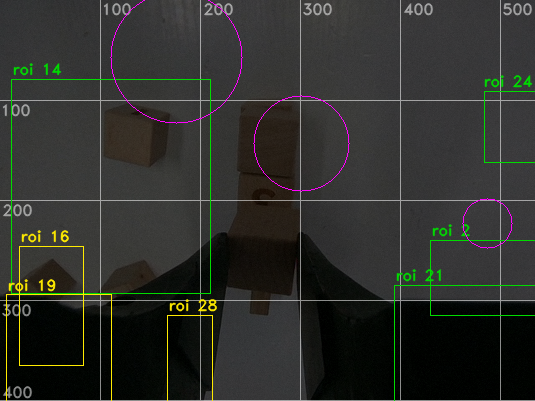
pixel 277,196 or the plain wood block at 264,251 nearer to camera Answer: The plain wood block at 264,251.
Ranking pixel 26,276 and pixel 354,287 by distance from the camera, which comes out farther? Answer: Pixel 26,276.
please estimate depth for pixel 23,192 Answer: Roughly 0.252 m.
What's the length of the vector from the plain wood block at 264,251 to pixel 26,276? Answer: Roughly 0.248 m.
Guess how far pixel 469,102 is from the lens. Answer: Roughly 0.209 m.
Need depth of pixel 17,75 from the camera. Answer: Roughly 0.215 m.
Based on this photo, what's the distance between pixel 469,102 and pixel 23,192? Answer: Roughly 0.327 m.
